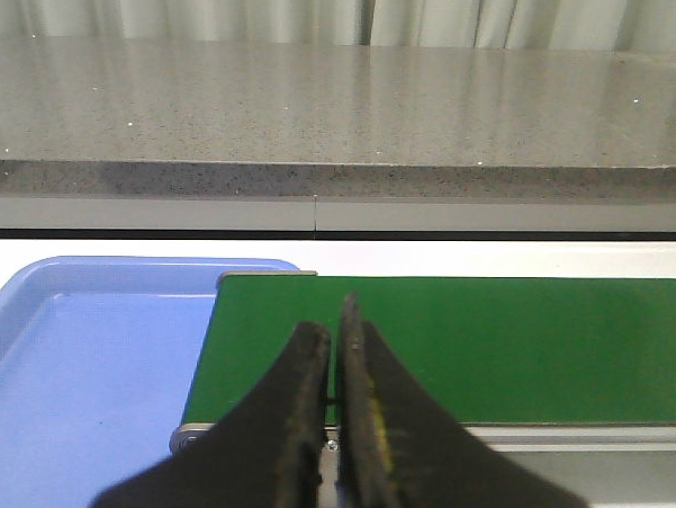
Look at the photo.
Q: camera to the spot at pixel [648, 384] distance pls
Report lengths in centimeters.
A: About 35 cm
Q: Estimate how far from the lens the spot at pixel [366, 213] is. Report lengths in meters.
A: About 0.62 m
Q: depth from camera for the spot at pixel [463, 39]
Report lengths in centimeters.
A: About 110 cm
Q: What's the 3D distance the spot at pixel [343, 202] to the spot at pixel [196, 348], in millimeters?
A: About 233 mm
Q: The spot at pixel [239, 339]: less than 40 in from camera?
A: Yes
